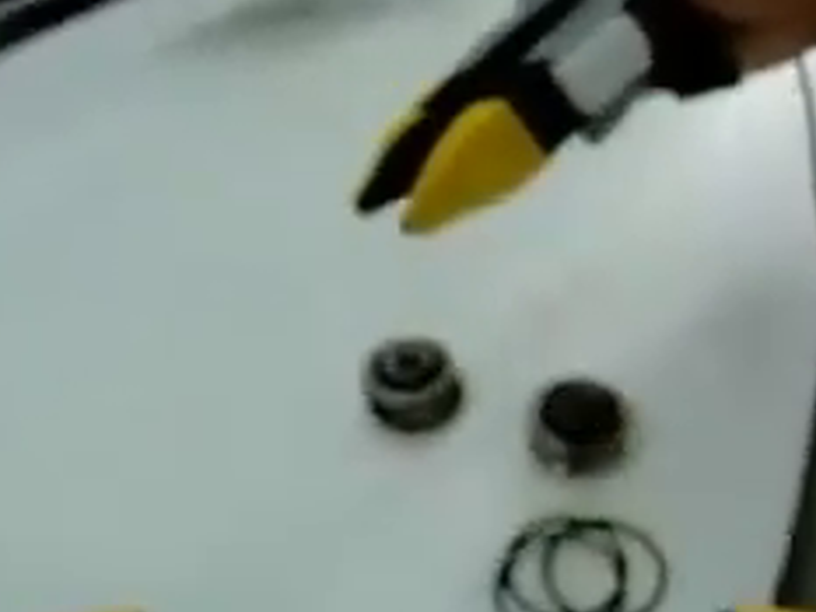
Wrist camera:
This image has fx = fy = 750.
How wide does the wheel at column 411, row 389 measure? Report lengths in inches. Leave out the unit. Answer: 1.6
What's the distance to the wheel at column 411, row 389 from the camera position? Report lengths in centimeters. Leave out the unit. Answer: 30.6
